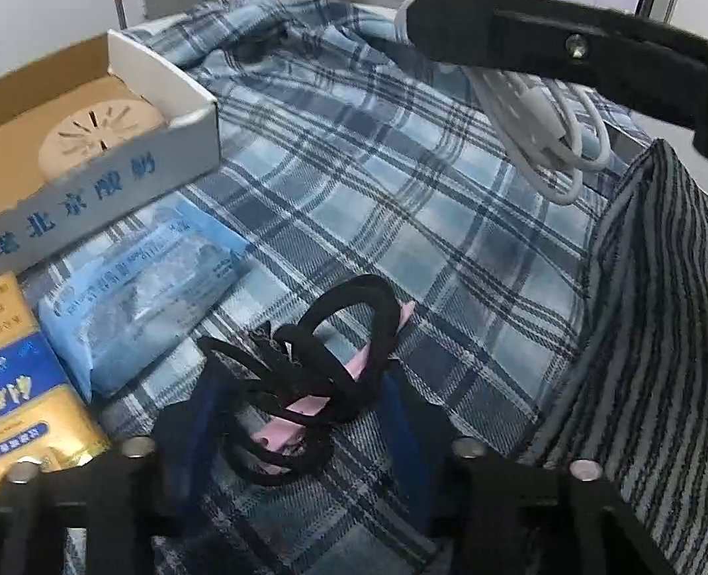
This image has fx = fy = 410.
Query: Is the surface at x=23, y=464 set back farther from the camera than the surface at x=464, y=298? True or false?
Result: False
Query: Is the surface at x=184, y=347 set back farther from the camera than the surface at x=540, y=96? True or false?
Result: True
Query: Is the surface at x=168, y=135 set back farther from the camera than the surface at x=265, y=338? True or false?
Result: True
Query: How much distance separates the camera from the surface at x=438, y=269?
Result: 0.173 m
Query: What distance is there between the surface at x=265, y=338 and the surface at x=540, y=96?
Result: 0.111 m
